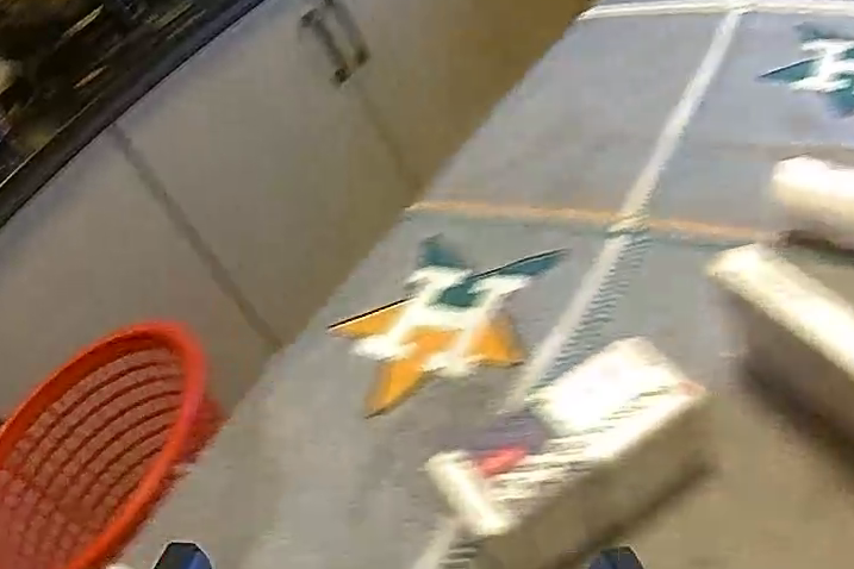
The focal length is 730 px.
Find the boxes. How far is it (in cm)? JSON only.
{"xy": [590, 468], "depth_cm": 19.5}
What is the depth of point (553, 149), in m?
0.38
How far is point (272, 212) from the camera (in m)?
1.05
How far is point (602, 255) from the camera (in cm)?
30.6
